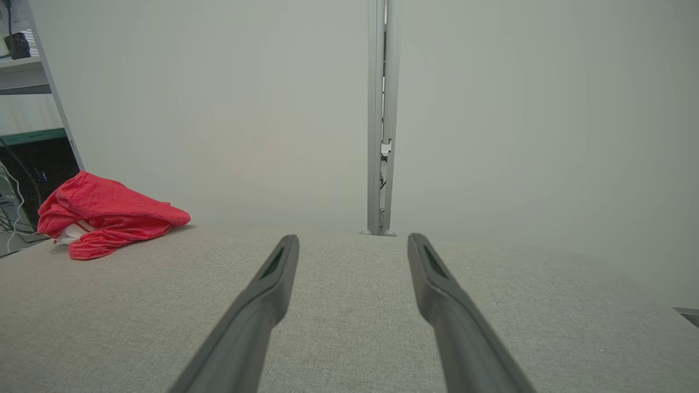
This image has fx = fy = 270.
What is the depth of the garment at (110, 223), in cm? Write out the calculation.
Physical size ≈ 13.0 cm
Opposite edges: (96, 258), (126, 186)
Apparent size = √((126 - 96)² + (258 - 186)²) = 78 px
Depth = focal length × physical size / apparent size = 270 × 13.0 / 78 = 45.0 cm
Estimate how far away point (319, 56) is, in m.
0.653
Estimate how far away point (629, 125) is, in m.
0.583
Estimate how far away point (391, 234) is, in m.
0.804
